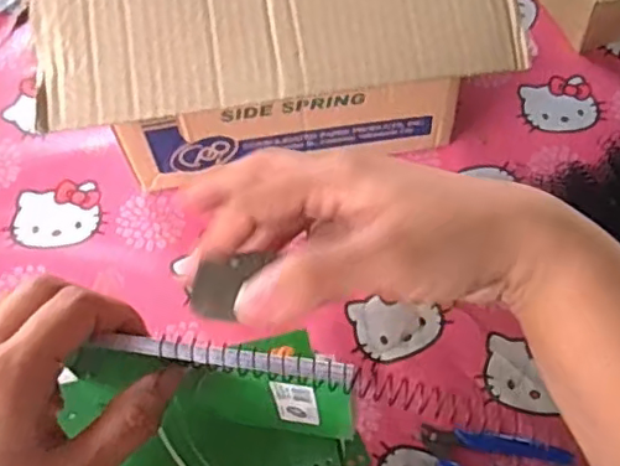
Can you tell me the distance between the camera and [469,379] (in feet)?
1.915

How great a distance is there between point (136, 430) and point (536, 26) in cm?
66.2

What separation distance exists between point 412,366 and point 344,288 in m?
0.359

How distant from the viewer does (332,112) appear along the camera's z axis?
2.106 feet

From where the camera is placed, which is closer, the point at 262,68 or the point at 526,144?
the point at 262,68

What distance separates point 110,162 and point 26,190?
3.17 inches

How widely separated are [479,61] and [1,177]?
0.499m

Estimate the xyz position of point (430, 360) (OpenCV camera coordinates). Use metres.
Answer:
(0.104, 0.108, 0.596)

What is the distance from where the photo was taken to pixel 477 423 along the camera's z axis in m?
0.567

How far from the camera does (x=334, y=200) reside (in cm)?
28.8

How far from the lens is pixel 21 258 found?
2.230 feet

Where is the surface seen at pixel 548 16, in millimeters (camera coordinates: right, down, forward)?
(272, -244, 776)

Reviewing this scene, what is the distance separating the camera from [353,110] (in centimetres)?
64.4

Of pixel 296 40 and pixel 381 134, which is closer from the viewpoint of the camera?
pixel 296 40

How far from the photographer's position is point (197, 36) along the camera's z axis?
17.26 inches

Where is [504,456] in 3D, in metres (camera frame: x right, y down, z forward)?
(0.156, 0.177, 0.550)

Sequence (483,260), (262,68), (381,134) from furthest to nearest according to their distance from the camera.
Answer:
(381,134) → (262,68) → (483,260)

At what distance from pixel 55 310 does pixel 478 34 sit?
291 mm

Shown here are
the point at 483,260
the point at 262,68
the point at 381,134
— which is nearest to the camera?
the point at 483,260

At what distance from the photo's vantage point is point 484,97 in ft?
2.408

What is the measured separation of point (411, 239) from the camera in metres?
0.258

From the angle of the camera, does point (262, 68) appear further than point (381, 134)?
No

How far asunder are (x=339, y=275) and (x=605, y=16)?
1.957 feet
